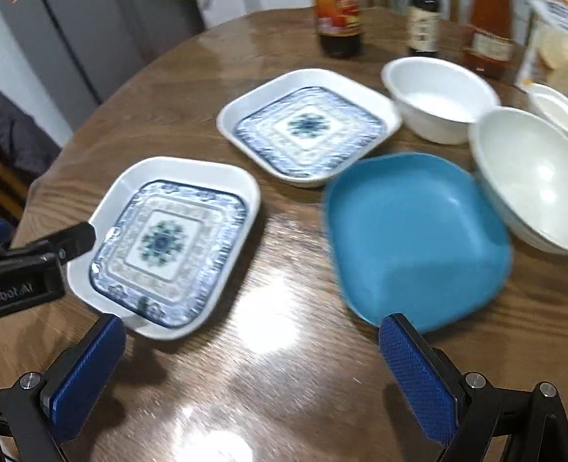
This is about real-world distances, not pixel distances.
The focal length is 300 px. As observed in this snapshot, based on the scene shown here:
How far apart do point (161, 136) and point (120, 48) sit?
3.231ft

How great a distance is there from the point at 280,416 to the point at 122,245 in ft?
0.623

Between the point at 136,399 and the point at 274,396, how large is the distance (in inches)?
3.87

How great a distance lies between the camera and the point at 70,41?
2.919 feet

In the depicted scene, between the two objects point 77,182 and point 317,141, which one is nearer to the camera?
point 317,141

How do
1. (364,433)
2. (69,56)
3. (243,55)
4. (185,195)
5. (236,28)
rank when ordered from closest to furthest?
(364,433) < (185,195) < (243,55) < (236,28) < (69,56)

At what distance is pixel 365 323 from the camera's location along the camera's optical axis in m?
0.189

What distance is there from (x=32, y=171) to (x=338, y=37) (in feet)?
2.971

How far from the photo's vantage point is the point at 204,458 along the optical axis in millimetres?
148

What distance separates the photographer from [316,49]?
0.402 metres

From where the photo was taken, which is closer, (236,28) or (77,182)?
(77,182)

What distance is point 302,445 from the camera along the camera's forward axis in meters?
0.150

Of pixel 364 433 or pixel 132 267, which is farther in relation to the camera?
pixel 132 267

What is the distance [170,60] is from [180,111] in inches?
8.18

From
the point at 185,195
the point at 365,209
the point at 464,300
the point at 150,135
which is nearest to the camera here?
the point at 464,300

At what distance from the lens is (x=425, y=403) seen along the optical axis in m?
0.074

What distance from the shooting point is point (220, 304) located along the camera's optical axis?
0.207 m

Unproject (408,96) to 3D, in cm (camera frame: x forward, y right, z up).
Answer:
(27.4, 13.2, 13.7)

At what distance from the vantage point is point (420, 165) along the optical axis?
9.13 inches

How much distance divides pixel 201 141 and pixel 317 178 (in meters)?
0.143

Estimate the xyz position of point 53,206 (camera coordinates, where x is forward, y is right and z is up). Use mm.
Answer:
(291, -278, 30)

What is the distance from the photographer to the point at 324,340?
0.611ft

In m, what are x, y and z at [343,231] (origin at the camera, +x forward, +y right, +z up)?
(0.219, 0.044, 0.000)
